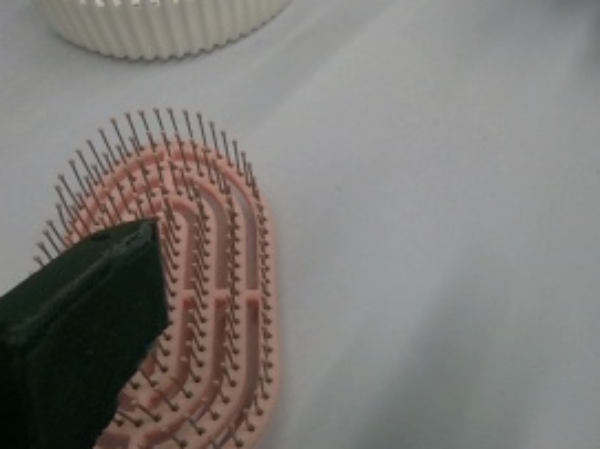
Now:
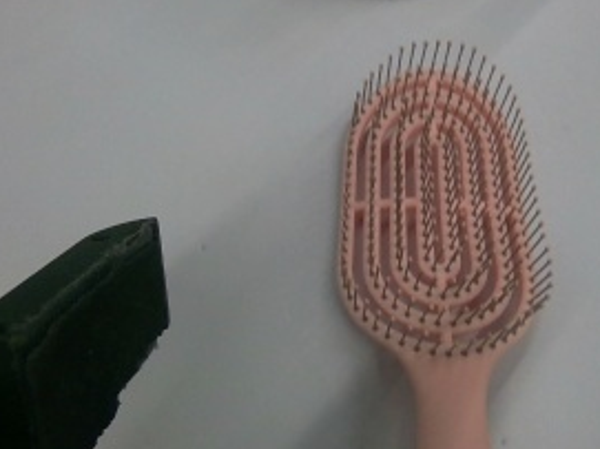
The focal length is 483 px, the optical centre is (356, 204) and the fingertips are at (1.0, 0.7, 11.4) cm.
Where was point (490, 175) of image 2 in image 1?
[230, 255]
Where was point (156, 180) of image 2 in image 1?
out of view
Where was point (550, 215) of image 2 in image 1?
[311, 292]
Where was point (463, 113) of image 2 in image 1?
[206, 187]
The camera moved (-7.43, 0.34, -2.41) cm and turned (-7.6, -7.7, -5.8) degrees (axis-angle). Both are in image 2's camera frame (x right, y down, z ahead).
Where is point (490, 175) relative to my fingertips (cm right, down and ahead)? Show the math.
In image 1: (230, 255)
Lens distortion: small
Corrected for the turn = (230, 255) rotated by (7.6, 7.7, 5.8) degrees = (297, 181)
Parallax in x = 297 − 490 = -193 px
Pixels from centre = 297 − 356 = -59 px
Depth = (focal length × move right − pixels from centre × move ahead) / parallax = (483 × (-7.43) − (-59) × (-2.41)) / (-193) = (-3588.69 − 142.19) / (-193) = -3730.88 / (-193) = 19.3 cm
Right of the camera = (x − centre x) × depth / focal length = (490 − 356) × 19.3 / 483 = 5.4 cm
Down from the camera = (y − centre y) × depth / focal length = (175 − 204) × 19.3 / 483 = -1.2 cm
From the fingertips = (right, down, depth) − fingertips = (5.4, -1.2, 19.3) − (1.0, 0.7, 11.4) = (4.4, -1.9, 7.9) cm
Is that point where the fingertips would close? no
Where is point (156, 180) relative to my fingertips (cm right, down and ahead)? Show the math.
In image 1: out of view, so can't triangulate
Depth ≈ 20.5 cm
Right of the camera = (x − centre x) × depth / focal length = (156 − 356) × 20.5 / 483 = -8.5 cm
Down from the camera = (y − centre y) × depth / focal length = (180 − 204) × 20.5 / 483 = -1.0 cm
From the fingertips = (right, down, depth) − fingertips = (-8.5, -1.0, 20.5) − (1.0, 0.7, 11.4) = (-9.5, -1.7, 9.1) cm
Is that point where the fingertips would close? no
